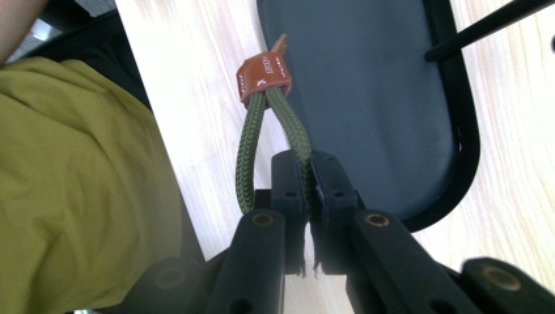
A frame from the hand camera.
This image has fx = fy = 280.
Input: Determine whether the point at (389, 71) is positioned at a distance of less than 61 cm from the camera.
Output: Yes
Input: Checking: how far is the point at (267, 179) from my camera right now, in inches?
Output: Its depth is about 11.4 in.
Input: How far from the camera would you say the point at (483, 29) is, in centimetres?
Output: That's 18.3 cm.
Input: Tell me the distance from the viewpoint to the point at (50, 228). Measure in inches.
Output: It's about 12.2 in away.
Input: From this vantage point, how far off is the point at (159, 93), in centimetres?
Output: Estimated at 28.8 cm.
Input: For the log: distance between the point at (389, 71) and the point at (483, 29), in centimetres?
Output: Just about 8.9 cm.
